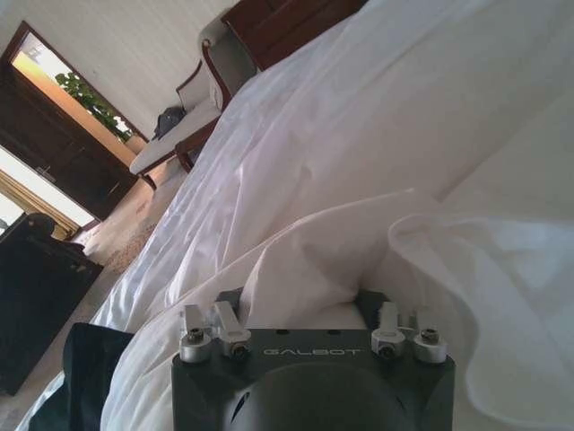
**Let me know whether the spot at pixel (203, 197) is farther from the camera than 0.5 m.
1) No 2) Yes**
2) Yes

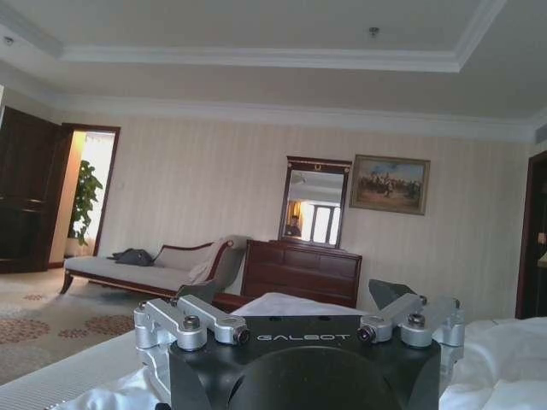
**Let me know whether the spot at pixel (60, 167) is farther from the camera than 9.4 m.
1) No 2) Yes**
1) No

